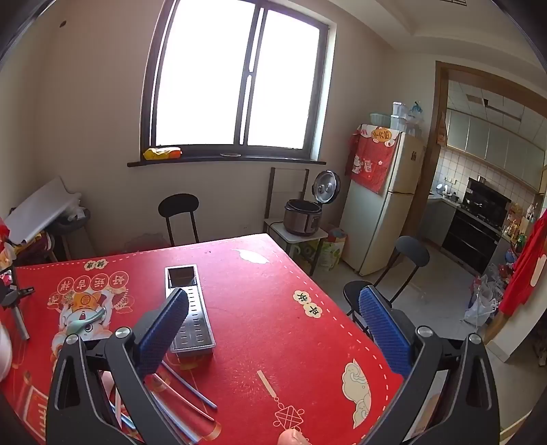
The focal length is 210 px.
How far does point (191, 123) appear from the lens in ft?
4.163

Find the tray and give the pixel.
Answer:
(193, 308)

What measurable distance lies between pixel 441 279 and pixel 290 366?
262.2cm

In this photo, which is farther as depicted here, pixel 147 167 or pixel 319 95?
pixel 319 95

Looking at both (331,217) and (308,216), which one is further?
(331,217)

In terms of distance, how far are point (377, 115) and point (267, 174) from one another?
112.7 centimetres

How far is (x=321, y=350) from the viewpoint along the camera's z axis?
0.432 m

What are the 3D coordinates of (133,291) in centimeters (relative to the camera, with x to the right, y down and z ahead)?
(-40.5, 18.5, 49.7)

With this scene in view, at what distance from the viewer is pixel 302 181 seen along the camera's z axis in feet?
5.878

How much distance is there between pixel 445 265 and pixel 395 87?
8.075 feet

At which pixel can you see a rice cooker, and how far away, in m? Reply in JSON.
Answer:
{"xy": [304, 216], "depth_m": 1.469}

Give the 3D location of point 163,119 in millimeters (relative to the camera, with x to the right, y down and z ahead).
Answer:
(-735, -733, 1149)

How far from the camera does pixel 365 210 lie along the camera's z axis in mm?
1756

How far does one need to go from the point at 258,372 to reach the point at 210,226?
51.49 inches

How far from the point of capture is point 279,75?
138.0 centimetres

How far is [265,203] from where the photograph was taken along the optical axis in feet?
5.617

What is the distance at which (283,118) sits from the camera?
1600 mm

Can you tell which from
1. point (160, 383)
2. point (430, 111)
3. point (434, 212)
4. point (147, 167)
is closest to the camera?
point (160, 383)

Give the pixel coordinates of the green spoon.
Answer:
(81, 324)

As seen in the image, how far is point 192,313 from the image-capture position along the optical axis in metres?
0.484
